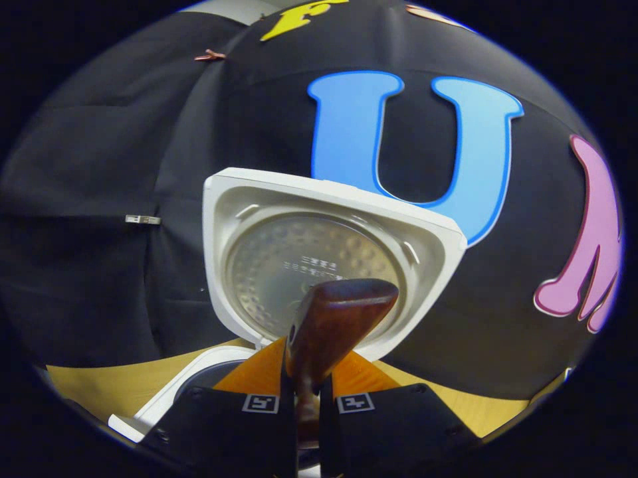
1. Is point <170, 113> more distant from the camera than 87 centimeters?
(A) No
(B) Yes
A
